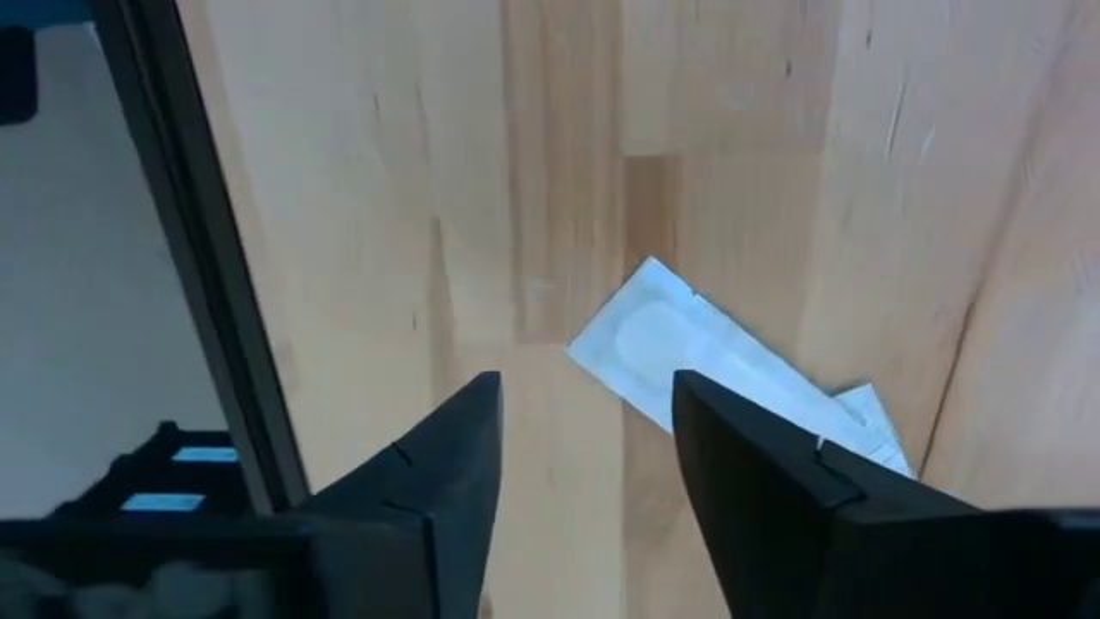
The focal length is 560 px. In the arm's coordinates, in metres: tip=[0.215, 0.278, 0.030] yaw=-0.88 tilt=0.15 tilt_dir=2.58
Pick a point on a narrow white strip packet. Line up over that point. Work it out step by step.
Narrow white strip packet: pixel (690, 351)
Spot straight below the gripper: (609, 325)
Error right in the image ≈ 0.021 m
Error up in the image ≈ -0.006 m
Image right, in the arm's axes = (cos(yaw), sin(yaw)) = (cos(-0.88), sin(-0.88)) = (0.637, -0.771)
Image up, in the arm's axes = (-sin(yaw), cos(yaw)) = (0.771, 0.637)
Move = error right × image right + error up × image up = 0.021 × (0.637, -0.771) + (-0.006) × (0.771, 0.637) = (0.009, -0.020) m
Target = tip + move = (0.215, 0.278) + (0.009, -0.020) = (0.224, 0.258) m
Length of the move = √(0.009² + (-0.020)²) = 0.022 m
Lined up before the move (within 0.02 m)? 0.022 ≥ 0.02, so no
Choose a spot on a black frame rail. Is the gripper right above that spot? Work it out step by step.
Black frame rail: pixel (189, 258)
Spot straight below the gripper: (609, 325)
Error right in the image ≈ -0.108 m
Error up in the image ≈ 0.015 m
Image right, in the arm's axes = (cos(yaw), sin(yaw)) = (cos(-0.88), sin(-0.88)) = (0.637, -0.771)
Image up, in the arm's axes = (-sin(yaw), cos(yaw)) = (0.771, 0.637)
Move = error right × image right + error up × image up = -0.108 × (0.637, -0.771) + 0.015 × (0.771, 0.637) = (-0.057, 0.093) m
Target = tip + move = (0.215, 0.278) + (-0.057, 0.093) = (0.158, 0.371) m
Length of the move = √((-0.057)² + 0.093²) = 0.109 m
Lined up (within 0.02 m)? 0.109 ≥ 0.02, so no
